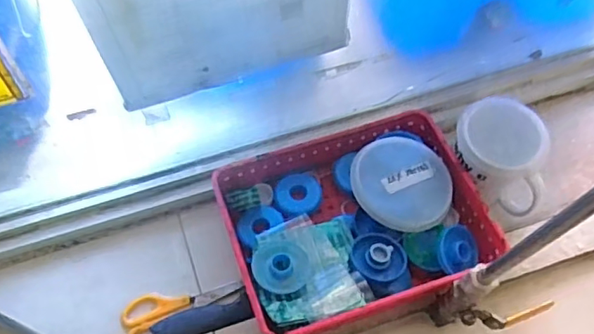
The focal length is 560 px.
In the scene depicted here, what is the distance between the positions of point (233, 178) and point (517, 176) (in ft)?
0.981

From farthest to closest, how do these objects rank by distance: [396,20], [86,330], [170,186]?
[396,20] > [170,186] > [86,330]

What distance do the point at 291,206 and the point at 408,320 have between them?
176mm

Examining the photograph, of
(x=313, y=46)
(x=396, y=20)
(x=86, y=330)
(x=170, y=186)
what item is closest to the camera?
(x=313, y=46)

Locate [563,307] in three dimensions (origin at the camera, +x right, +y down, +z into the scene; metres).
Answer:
(0.283, 0.150, 0.608)

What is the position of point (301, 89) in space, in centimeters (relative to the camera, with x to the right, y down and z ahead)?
(0.5, -9.1, 65.6)

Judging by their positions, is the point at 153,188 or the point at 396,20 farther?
the point at 396,20

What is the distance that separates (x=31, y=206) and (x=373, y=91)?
41.4 centimetres

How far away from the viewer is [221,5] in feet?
1.387

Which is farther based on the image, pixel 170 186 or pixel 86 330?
pixel 170 186

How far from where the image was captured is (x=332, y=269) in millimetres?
575

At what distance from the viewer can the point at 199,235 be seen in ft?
2.081

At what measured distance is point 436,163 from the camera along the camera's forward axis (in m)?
0.623

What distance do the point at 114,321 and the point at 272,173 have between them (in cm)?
23.5

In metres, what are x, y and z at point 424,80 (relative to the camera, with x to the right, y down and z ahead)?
(0.152, -0.104, 0.680)

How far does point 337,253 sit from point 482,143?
0.616ft

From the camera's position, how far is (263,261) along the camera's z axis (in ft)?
1.859

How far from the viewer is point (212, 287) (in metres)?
0.605

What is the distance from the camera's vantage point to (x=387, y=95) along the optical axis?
0.670 m

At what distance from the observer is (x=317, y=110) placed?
2.168ft

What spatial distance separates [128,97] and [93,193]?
17.8 centimetres

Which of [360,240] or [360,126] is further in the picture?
[360,126]

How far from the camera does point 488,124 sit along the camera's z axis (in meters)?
0.592
